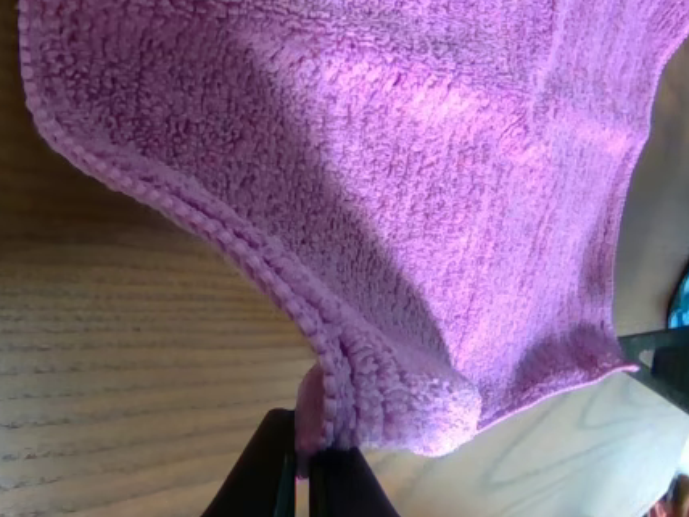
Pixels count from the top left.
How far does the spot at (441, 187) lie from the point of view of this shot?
7.2 in
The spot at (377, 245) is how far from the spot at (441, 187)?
1.4 in
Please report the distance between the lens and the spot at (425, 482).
10.0 in
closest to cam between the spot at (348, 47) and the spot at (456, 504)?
The spot at (348, 47)
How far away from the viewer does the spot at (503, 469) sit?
12.7 in
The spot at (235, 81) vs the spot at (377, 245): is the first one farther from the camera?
Nope
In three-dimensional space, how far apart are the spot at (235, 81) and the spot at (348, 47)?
1.3 in
